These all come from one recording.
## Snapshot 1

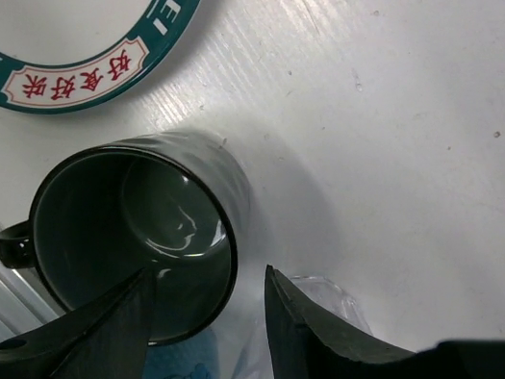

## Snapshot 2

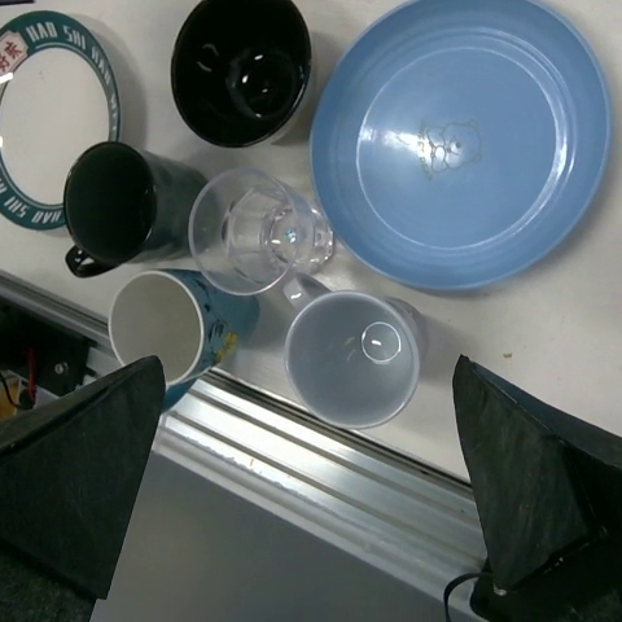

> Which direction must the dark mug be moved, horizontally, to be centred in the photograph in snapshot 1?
right
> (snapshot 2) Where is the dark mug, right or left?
left
